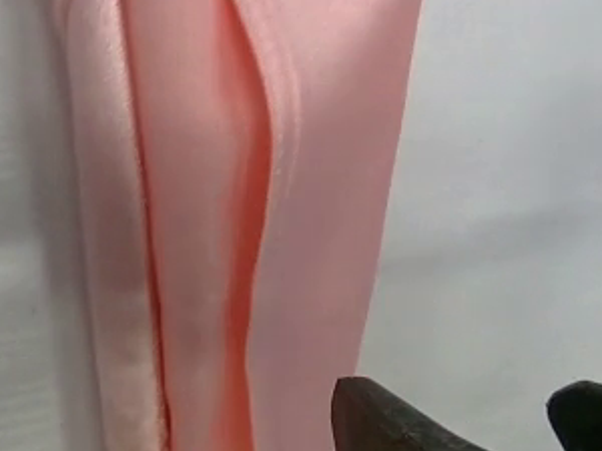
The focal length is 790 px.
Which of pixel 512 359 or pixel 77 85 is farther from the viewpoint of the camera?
pixel 512 359

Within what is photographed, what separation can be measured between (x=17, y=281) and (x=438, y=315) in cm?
16.3

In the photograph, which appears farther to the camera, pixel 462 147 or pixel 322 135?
pixel 462 147

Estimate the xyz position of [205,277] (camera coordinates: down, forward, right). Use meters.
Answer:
(0.012, 0.174, -0.021)

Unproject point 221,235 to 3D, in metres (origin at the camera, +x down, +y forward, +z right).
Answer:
(0.002, 0.170, -0.017)

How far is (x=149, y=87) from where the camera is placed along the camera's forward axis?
0.161 m

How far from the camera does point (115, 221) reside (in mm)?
175

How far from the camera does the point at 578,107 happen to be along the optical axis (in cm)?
30.3

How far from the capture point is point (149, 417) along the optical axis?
0.634ft

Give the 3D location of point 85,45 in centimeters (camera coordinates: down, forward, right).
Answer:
(-3.7, 15.9, -4.4)

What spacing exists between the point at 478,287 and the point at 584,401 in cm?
13.1

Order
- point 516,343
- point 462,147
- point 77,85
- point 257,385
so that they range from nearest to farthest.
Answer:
point 77,85, point 257,385, point 462,147, point 516,343

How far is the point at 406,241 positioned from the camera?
26.1 centimetres

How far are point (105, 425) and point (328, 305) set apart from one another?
2.56 inches

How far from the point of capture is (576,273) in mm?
345

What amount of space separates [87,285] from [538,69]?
0.171 metres

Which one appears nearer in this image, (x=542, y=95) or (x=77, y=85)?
(x=77, y=85)

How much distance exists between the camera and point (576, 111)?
0.992 feet

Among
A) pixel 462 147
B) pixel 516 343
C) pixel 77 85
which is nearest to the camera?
pixel 77 85

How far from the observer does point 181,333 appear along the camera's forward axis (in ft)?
0.593

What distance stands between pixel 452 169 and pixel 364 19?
3.86 inches

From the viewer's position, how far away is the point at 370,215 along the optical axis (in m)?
0.203
